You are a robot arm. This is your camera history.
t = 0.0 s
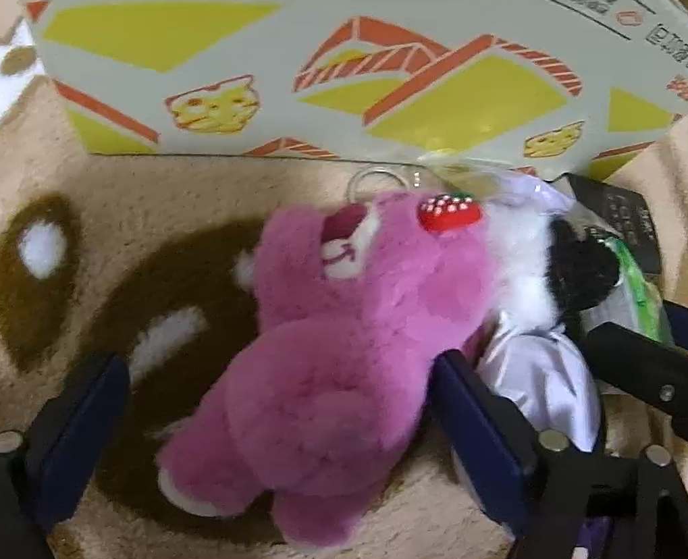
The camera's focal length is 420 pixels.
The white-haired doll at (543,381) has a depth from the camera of 10.6 cm.
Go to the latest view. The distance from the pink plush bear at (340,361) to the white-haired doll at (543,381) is 5.9 cm.
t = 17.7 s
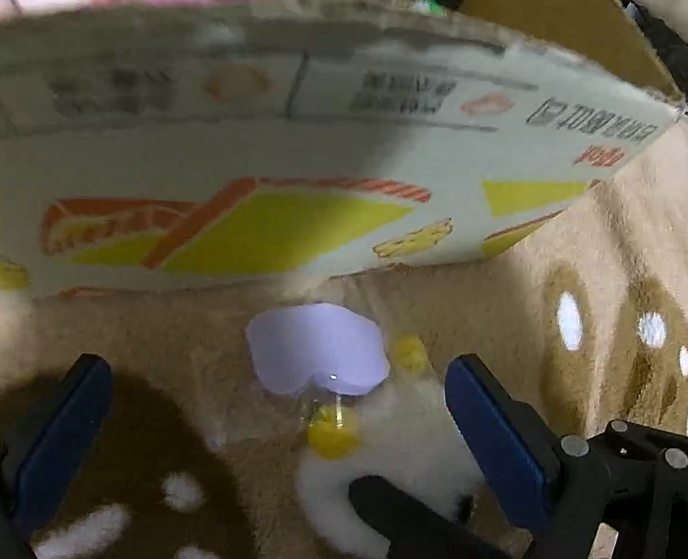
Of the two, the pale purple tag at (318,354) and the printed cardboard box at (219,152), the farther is the pale purple tag.
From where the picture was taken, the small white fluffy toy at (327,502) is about 12.6 cm away.
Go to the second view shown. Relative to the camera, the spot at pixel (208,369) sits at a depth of 12.6 cm.
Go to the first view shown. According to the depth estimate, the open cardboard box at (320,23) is 8.5 cm from the camera.
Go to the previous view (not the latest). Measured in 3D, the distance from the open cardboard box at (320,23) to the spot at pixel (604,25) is 8.1 cm.
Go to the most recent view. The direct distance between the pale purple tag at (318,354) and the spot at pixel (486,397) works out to 4.6 cm.
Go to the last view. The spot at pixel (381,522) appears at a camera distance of 10.5 cm.
